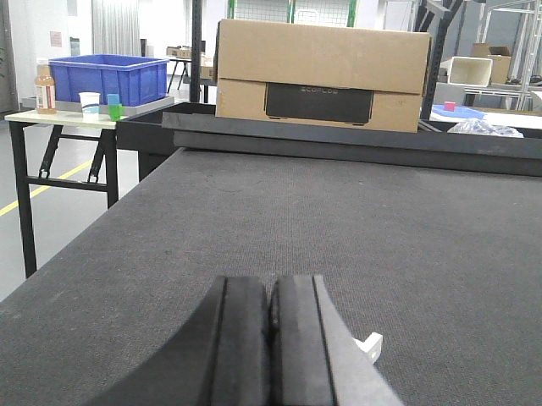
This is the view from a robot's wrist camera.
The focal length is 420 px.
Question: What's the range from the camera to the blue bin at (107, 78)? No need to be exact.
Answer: Along the camera's viewing axis, the blue bin at (107, 78) is 59 in out.

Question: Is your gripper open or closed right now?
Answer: It looks closed.

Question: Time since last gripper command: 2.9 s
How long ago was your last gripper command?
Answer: 2.9 s ago

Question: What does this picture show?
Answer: It shows a mostly bare dark tabletop under my gripper, with a small white object near the fingers and a big cardboard box in the background.

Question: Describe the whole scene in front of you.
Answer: My dark gripper fingers reach over a dark grey tabletop, with a small white object beside them. A large cardboard box sits beyond the far edge of the table, and to the left there is a light-topped table with a bottle and a white cup, with a blue bin behind it. The surroundings look like a workshop or lab with a grey floor and more boxes in the background.

